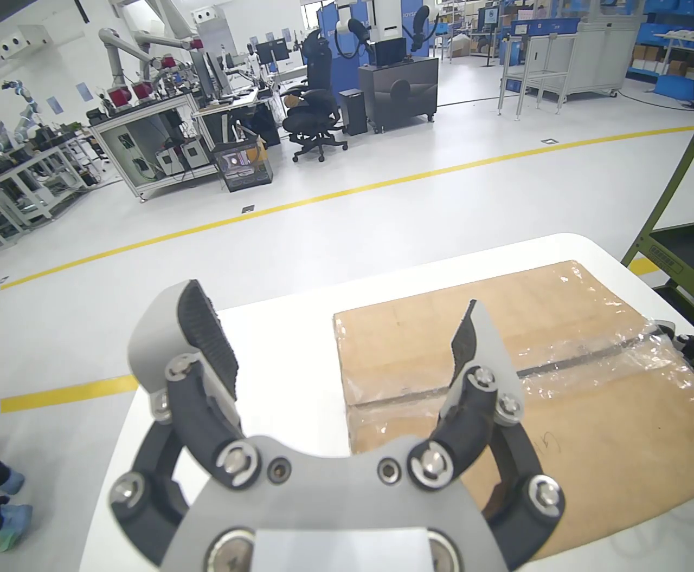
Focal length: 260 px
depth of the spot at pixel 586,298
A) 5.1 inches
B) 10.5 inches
B
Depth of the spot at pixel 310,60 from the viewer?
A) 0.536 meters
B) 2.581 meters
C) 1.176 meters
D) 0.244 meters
B
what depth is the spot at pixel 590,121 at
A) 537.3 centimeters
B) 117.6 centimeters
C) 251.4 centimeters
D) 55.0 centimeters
C
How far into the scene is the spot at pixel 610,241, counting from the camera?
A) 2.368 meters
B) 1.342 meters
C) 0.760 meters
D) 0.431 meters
B
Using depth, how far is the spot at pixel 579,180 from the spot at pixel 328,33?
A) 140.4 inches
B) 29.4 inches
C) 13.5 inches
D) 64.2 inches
A
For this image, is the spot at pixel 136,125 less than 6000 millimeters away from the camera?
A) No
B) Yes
B
